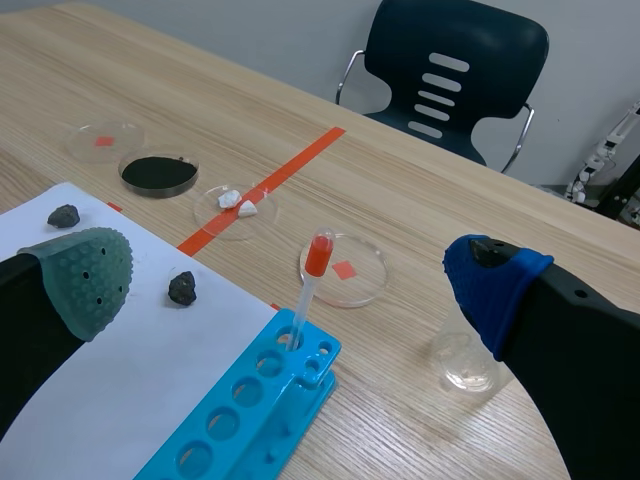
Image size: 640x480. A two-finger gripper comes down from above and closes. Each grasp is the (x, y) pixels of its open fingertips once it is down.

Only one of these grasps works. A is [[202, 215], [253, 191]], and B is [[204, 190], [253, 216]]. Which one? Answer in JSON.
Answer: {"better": "A", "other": "blocked"}

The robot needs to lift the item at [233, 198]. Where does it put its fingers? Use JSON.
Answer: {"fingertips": [[202, 214], [254, 194]]}

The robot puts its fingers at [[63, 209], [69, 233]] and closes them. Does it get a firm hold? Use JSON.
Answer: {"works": true}

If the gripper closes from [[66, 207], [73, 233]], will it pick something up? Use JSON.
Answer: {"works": true}

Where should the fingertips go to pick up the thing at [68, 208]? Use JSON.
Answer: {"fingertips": [[50, 233], [82, 208]]}

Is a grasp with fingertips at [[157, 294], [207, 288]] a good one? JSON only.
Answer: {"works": true}

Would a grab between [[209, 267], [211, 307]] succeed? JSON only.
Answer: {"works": false, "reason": "misses"}

